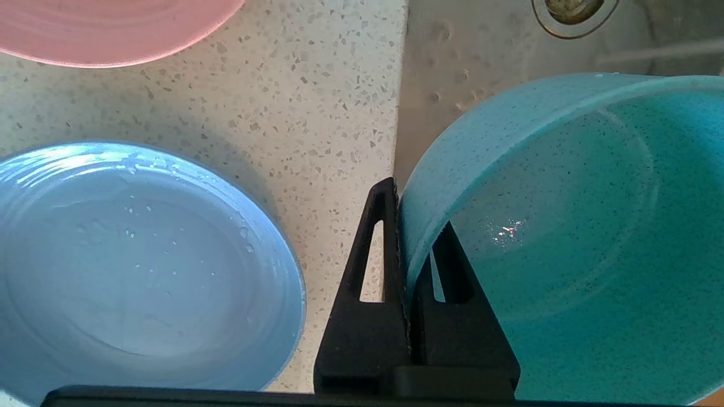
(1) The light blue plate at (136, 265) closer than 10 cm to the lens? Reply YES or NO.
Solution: NO
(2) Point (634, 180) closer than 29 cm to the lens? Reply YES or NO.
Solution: YES
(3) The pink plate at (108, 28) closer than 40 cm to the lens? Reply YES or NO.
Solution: YES
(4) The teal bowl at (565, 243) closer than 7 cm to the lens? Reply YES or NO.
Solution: NO
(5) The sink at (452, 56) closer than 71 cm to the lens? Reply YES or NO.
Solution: YES
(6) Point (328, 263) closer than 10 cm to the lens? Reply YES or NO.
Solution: NO
